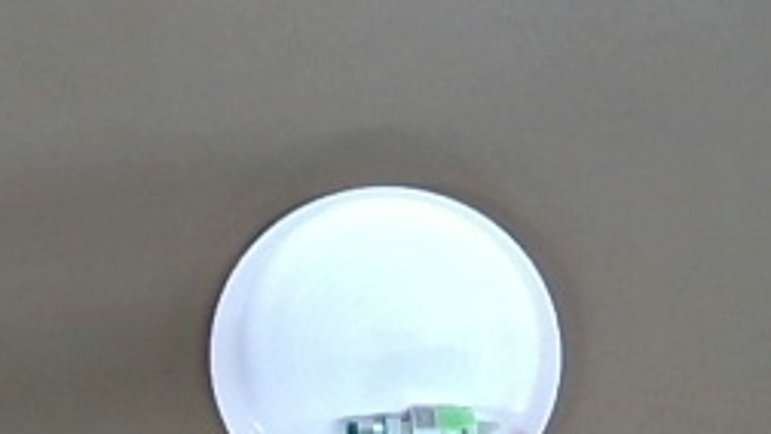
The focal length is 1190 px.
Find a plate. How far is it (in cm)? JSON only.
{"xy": [374, 301], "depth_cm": 63.1}
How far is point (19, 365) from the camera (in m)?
0.65
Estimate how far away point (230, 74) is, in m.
0.62
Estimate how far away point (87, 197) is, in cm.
63.3
